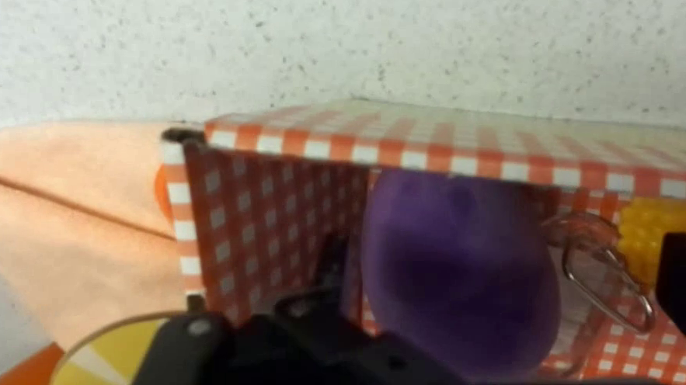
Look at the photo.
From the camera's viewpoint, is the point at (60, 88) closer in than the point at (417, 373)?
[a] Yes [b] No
[b]
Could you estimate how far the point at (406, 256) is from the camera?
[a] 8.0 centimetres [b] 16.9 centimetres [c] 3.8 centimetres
[b]
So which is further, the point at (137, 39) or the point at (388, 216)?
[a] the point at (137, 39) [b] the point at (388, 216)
[a]
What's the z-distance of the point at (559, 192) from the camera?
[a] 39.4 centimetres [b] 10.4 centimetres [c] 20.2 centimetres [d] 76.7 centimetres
[c]
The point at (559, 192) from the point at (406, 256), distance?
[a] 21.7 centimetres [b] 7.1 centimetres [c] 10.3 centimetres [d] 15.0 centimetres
[b]
